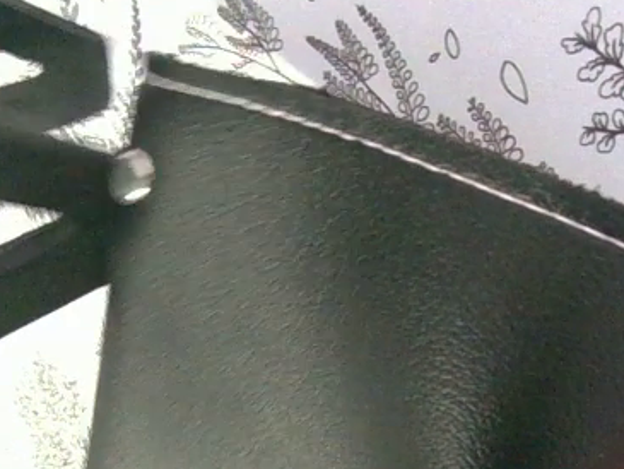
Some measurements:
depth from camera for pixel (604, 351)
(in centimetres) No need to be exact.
7 cm, roughly.
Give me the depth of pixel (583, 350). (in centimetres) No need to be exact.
That's 7 cm.
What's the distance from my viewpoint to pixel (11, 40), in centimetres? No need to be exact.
Estimated at 16 cm.
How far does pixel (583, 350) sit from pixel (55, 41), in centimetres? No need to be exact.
~13 cm
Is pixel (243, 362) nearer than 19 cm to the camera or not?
yep
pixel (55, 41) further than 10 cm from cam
yep
